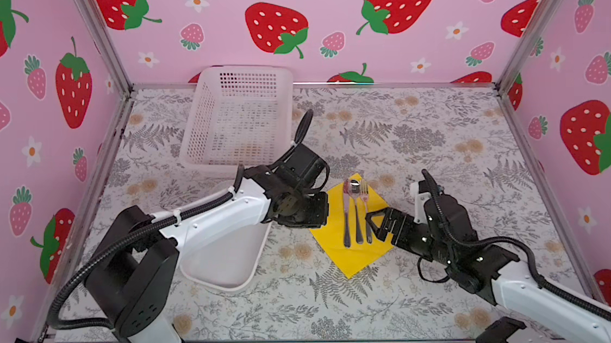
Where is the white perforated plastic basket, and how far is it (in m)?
(237, 114), 1.170 m
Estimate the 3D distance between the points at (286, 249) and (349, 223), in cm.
16.1
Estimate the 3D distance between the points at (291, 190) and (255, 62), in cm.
63.0
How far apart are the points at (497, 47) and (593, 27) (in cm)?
26.9
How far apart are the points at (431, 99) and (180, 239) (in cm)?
94.8
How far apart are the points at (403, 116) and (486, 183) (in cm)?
28.8
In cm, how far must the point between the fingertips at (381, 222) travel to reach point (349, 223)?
10.7
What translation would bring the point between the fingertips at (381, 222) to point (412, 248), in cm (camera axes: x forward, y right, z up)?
-10.7, 3.6, -2.2
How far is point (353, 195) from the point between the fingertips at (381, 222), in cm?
13.3
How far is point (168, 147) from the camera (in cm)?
110.0
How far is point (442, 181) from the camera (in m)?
1.029
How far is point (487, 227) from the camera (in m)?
0.941
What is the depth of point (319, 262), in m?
0.890
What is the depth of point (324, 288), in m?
0.853
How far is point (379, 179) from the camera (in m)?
1.031
